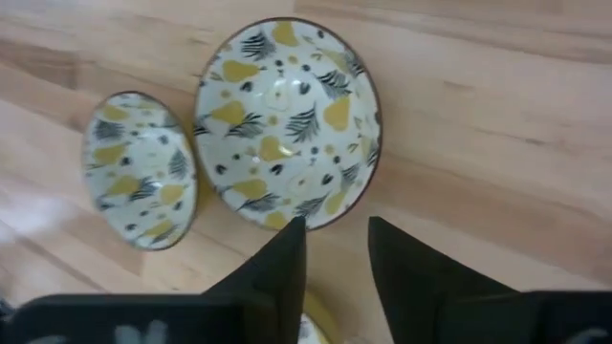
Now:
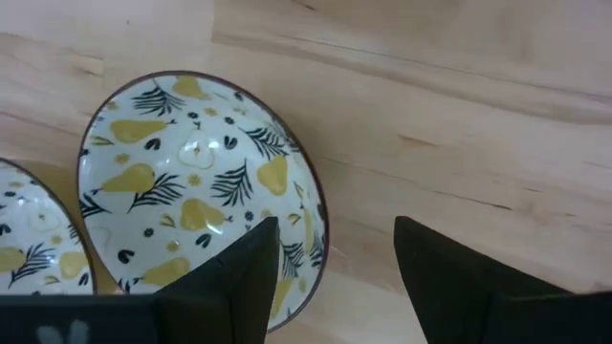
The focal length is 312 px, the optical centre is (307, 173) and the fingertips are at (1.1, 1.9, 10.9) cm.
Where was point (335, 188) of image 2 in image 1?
[390, 126]
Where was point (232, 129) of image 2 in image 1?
[307, 76]
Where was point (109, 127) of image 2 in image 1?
[222, 65]
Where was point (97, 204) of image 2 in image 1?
[205, 126]
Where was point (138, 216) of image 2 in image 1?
[230, 143]
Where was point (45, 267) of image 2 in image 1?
[151, 194]
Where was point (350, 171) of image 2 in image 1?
[401, 114]
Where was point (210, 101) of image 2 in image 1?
[296, 48]
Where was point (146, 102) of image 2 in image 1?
[250, 46]
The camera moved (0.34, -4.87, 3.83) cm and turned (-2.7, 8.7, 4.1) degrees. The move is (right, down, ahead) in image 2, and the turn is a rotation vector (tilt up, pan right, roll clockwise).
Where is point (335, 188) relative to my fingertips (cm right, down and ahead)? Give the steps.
Match in image 1: (390, 126)
Lens distortion: small
With the camera's turn undone = (390, 126) rotated by (2.7, -8.7, -4.1) degrees = (337, 108)
Disparity in y = 108 - 188 = -80 px
Pixels from centre = 108 - 173 = -65 px
Depth = (focal length * move down - pixels from centre * move ahead) / disparity = (312 * (-4.87) - (-65) * 3.83) / (-80) = (-1519.44 - (-248.95)) / (-80) = -1270.49 / (-80) = 15.9 cm
Right of the camera = (x - centre x) * depth / focal length = (335 - 307) * 15.9 / 312 = 1.4 cm
Down from the camera = (y - centre y) * depth / focal length = (188 - 173) * 15.9 / 312 = 0.8 cm
Offset = (right, down, depth) - fingertips = (1.4, 0.8, 15.9) - (1.1, 1.9, 10.9) = (0.3, -1.1, 5.0) cm
If I closed now, would that point be between the fingertips? no
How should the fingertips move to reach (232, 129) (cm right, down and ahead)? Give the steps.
Match in image 1: (307, 76)
Lens distortion: small
With the camera's turn undone = (307, 76) rotated by (2.7, -8.7, -4.1) degrees = (251, 60)
Disparity in y = 60 - 129 = -69 px
Pixels from centre = 60 - 173 = -113 px
Depth = (focal length * move down - pixels from centre * move ahead) / disparity = (312 * (-4.87) - (-113) * 3.83) / (-69) = (-1519.44 - (-432.79)) / (-69) = -1086.65 / (-69) = 15.7 cm
Right of the camera = (x - centre x) * depth / focal length = (232 - 307) * 15.7 / 312 = -3.8 cm
Down from the camera = (y - centre y) * depth / focal length = (129 - 173) * 15.7 / 312 = -2.2 cm
Offset = (right, down, depth) - fingertips = (-3.8, -2.2, 15.7) - (1.1, 1.9, 10.9) = (-4.9, -4.1, 4.8) cm
If I closed now, would that point be between the fingertips? no
